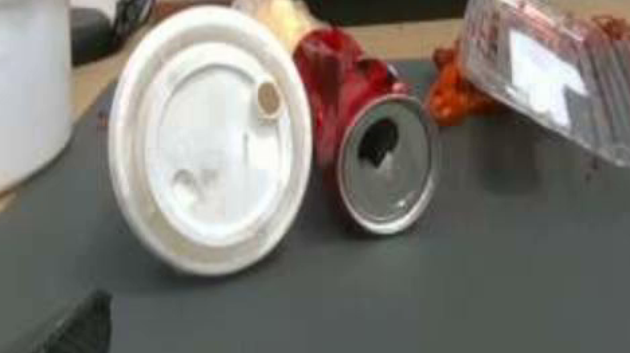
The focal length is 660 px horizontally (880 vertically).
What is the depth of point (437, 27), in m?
0.70
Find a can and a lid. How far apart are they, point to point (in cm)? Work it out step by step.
Can: at (374, 133), depth ~ 31.2 cm
Lid: at (208, 124), depth ~ 27.7 cm
Difference across the image ~ 7.3 cm
Depth difference = 31.2 - 27.7 = 3.5 cm
Straight-line distance = sqrt(difference across the image**2 + depth difference**2) = sqrt(7.3**2 + 3.5**2) = 8.1 cm
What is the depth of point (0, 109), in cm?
37.0
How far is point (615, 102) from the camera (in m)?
0.38
